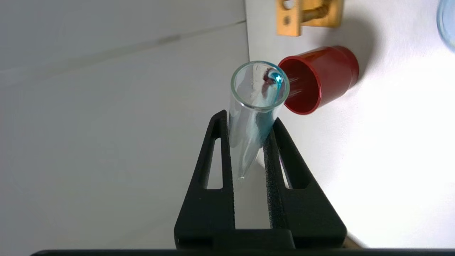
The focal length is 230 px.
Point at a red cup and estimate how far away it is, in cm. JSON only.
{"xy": [321, 70], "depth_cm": 28.2}
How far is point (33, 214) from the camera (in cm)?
40.8
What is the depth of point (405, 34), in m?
0.257
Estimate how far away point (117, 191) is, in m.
0.482
